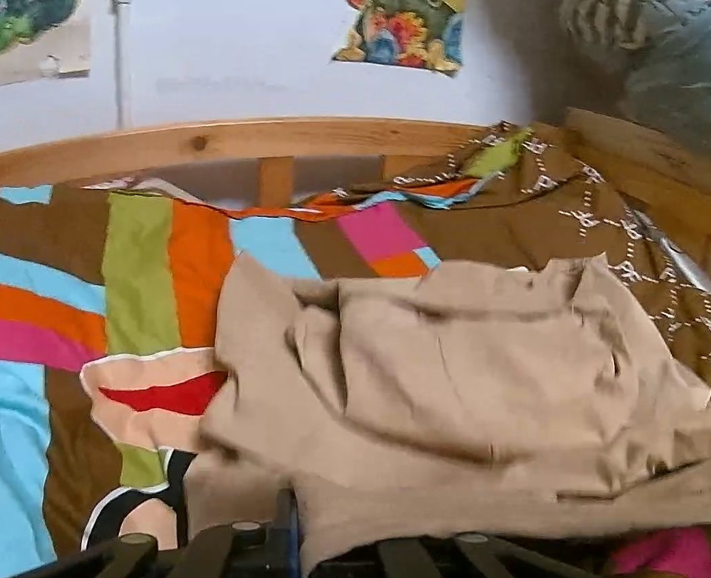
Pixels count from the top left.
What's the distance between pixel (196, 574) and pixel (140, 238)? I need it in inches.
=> 19.5 inches
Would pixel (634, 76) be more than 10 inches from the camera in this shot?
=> Yes
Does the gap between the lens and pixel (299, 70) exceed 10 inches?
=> Yes
